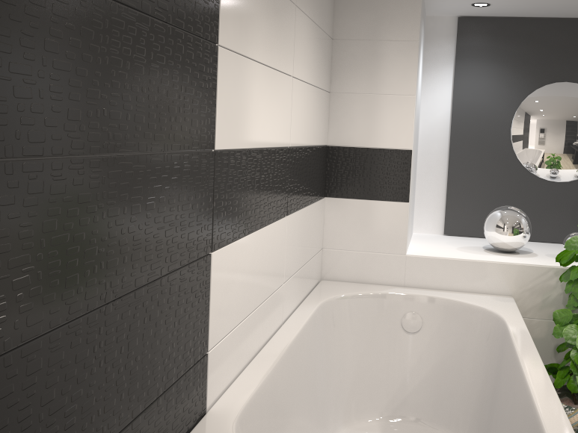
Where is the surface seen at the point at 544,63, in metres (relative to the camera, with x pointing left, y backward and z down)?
(-1.58, -3.99, -0.94)

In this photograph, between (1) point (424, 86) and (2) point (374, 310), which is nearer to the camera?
(2) point (374, 310)

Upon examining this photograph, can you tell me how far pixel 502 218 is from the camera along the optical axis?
11.8 ft

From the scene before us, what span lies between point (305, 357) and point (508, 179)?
6.78 feet

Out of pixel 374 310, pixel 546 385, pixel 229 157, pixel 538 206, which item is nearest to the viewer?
pixel 229 157

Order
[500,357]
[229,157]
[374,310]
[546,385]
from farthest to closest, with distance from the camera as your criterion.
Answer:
[374,310]
[500,357]
[546,385]
[229,157]

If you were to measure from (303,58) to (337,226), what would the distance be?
1073mm

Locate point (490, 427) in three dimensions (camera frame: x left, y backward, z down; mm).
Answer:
(-859, -2809, 898)

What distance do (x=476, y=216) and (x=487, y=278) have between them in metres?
0.86

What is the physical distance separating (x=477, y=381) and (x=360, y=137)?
4.43ft

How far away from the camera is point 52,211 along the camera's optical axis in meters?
1.07

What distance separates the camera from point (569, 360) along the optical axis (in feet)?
10.2

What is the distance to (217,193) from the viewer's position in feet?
6.05

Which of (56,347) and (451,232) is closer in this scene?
(56,347)

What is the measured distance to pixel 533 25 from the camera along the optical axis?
3.98 metres

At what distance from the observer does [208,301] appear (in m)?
1.83

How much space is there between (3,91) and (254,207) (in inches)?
52.1

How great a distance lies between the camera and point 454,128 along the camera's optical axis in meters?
4.16

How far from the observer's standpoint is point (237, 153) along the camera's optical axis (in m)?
1.99

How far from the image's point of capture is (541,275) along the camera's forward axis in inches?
132

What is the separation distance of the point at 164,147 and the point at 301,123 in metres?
1.44

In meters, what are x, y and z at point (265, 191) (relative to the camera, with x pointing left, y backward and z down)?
(0.08, -2.34, -0.09)

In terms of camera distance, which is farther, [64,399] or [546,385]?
[546,385]
